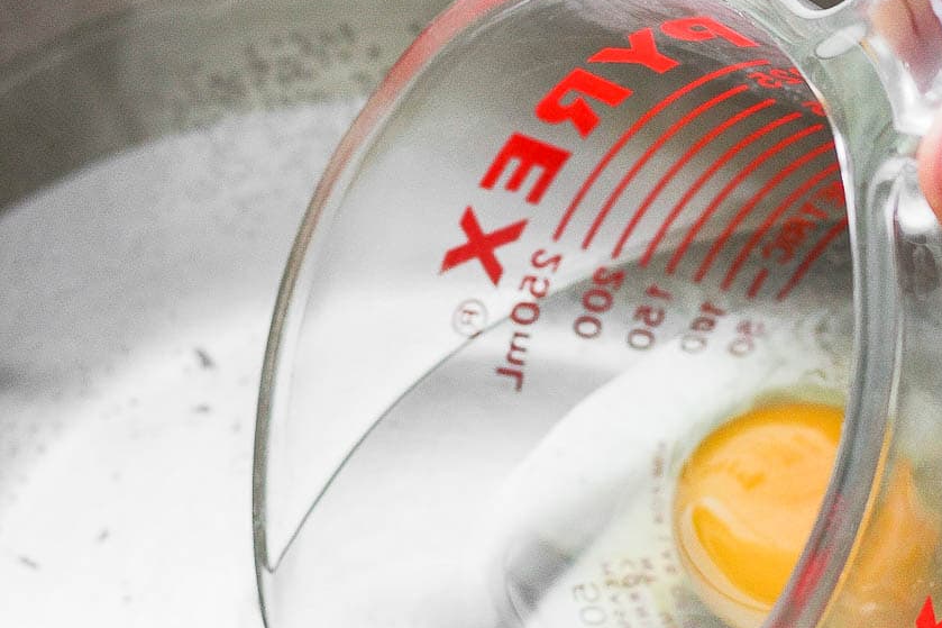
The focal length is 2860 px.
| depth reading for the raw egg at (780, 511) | 31.0 centimeters |
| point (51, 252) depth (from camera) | 33.9 centimeters |
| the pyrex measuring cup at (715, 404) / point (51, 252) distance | 8.2 centimeters |
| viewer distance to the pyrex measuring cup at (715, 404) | 32.2 centimeters |
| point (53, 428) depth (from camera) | 33.1 centimeters |
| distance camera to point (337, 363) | 31.1 centimeters |
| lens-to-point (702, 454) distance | 31.8 centimeters |
